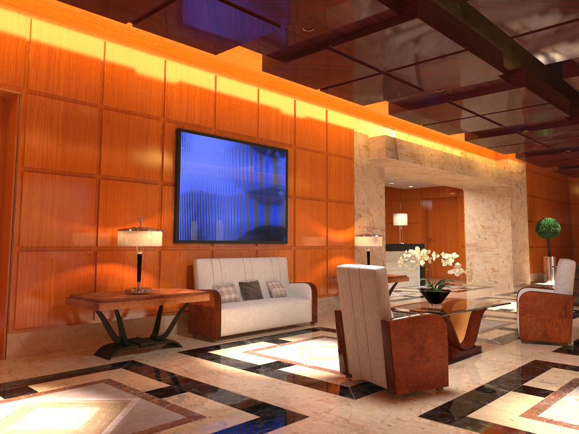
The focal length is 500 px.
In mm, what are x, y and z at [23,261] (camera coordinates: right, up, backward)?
(-2641, -640, -4974)

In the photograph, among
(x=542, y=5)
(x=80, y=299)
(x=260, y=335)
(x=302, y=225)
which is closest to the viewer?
(x=542, y=5)

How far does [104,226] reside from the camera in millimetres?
5601

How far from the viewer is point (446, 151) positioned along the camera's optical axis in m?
11.9

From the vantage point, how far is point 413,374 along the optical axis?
3690 millimetres

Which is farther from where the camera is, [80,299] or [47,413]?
[80,299]

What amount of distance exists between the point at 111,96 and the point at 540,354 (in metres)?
5.44

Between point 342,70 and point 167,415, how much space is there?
4.45 m

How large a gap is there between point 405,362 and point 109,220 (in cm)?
362

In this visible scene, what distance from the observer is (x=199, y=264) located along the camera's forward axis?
6.21m

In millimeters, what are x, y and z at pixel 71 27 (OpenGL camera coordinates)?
(-2391, 1855, -5495)

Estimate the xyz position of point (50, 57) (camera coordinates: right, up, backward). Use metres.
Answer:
(-2.53, 1.47, -5.28)

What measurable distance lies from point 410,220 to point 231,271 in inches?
464

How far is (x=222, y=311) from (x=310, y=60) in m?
3.11

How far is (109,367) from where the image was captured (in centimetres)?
458

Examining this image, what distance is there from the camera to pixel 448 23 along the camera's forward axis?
5.27 m

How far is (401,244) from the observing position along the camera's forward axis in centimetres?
1301

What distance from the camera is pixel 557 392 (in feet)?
12.6

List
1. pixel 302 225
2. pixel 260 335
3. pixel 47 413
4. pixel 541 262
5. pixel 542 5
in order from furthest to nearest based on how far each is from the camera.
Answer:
pixel 541 262 > pixel 302 225 > pixel 260 335 > pixel 542 5 > pixel 47 413

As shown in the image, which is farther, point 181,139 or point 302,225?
point 302,225

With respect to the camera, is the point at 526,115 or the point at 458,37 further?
the point at 526,115

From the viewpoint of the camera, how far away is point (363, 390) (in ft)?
12.8

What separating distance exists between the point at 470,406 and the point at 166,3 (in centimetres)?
416
